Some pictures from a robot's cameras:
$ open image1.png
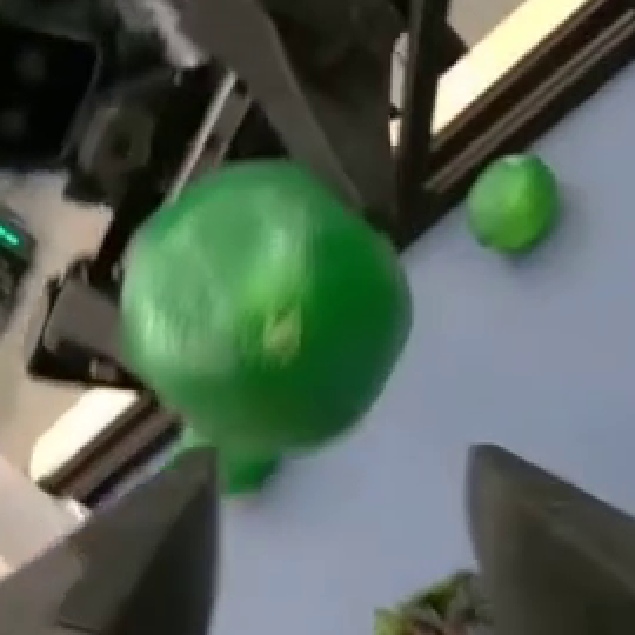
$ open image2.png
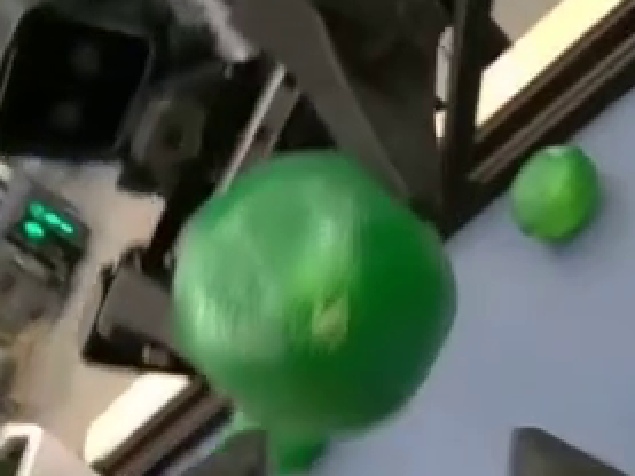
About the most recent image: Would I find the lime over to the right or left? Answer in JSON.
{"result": "right"}
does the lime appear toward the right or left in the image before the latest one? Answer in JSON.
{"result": "right"}
